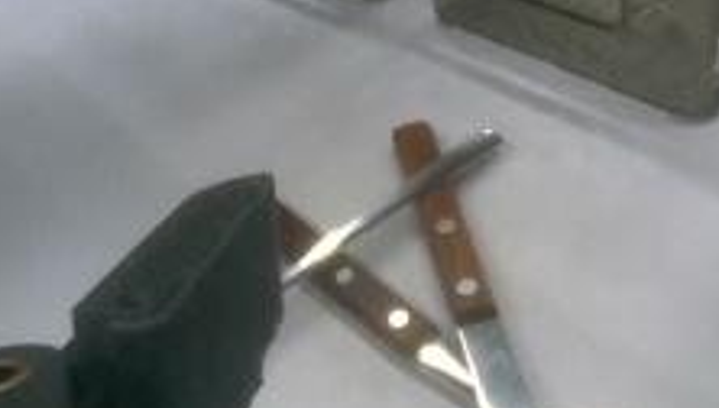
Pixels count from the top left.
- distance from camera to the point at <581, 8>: 257mm
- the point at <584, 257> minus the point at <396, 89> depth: -92mm
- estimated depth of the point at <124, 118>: 354mm
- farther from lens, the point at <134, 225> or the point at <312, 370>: the point at <134, 225>
